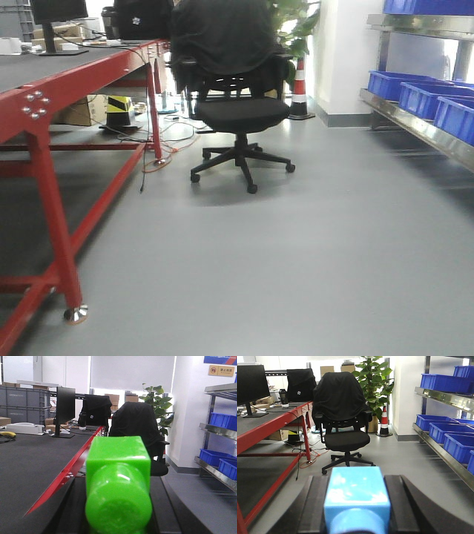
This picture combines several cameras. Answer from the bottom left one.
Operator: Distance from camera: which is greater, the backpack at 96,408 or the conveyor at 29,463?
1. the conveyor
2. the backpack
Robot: 2
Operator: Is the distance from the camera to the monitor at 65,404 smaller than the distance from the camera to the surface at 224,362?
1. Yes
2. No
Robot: 1
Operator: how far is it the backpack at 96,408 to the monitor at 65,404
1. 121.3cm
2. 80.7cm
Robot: 2
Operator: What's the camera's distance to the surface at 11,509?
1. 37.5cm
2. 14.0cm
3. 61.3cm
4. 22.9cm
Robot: 3
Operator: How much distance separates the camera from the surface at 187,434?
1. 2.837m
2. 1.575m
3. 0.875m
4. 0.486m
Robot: 1
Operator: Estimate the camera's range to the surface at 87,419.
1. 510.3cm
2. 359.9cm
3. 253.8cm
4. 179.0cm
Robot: 3
